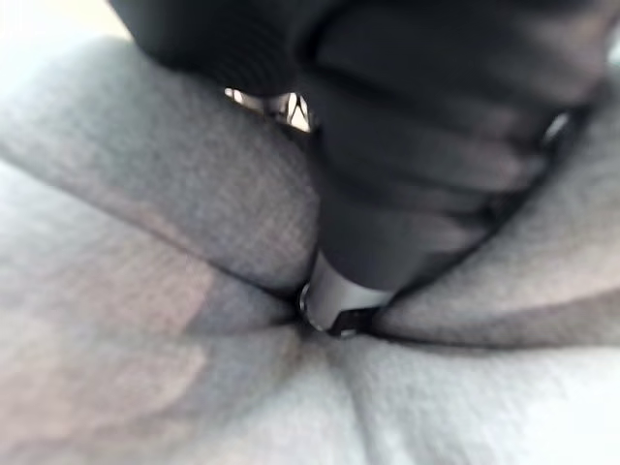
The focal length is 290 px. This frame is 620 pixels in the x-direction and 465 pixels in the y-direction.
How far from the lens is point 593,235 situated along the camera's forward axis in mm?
51

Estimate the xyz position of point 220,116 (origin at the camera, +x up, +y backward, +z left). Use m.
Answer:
(0.029, -0.068, 0.022)

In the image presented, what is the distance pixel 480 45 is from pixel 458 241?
3.1cm

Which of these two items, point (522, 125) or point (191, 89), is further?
point (191, 89)

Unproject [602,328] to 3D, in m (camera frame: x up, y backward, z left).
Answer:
(-0.018, -0.060, -0.060)

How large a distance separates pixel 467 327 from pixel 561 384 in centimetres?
2.1

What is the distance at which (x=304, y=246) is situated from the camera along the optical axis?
7.2 cm

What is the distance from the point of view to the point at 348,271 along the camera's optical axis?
0.219 ft

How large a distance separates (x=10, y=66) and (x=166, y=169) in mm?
36

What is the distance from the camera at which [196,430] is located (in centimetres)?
5.9

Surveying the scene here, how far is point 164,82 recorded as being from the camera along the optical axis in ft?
0.210

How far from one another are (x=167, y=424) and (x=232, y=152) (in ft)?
0.191

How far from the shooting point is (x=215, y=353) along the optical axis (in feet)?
0.222

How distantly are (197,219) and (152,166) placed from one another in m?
0.014

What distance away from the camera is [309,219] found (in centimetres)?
7.1

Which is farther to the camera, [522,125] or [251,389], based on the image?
[251,389]

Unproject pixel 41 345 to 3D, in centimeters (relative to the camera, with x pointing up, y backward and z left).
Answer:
(-1.7, -4.9, 4.7)

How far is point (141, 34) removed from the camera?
0.188 feet

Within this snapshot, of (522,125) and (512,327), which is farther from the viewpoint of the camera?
(512,327)

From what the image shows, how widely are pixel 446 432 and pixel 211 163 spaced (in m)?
0.078

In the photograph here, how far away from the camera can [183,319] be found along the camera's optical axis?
0.065m
